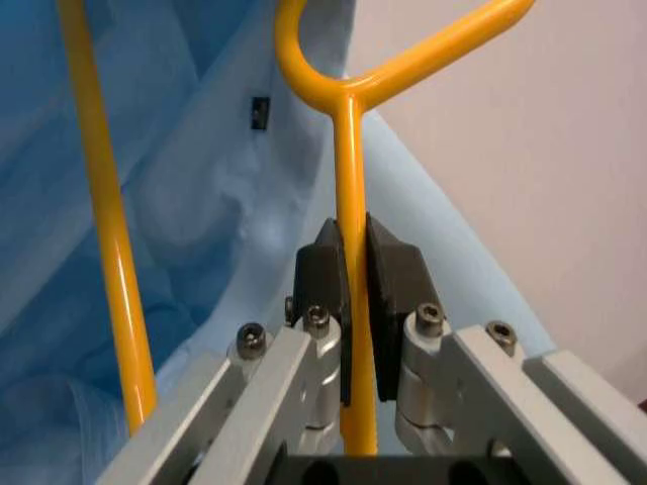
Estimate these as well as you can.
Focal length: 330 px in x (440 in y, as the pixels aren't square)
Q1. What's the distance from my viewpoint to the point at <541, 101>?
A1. Roughly 0.486 m from the viewpoint.

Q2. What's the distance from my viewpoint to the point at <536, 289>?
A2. Roughly 0.532 m from the viewpoint.

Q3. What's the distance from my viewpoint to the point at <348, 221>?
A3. Roughly 0.124 m from the viewpoint.

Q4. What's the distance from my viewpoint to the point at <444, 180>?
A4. Roughly 0.543 m from the viewpoint.

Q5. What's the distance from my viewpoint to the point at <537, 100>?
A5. Roughly 0.487 m from the viewpoint.

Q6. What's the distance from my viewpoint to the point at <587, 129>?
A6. Roughly 0.478 m from the viewpoint.

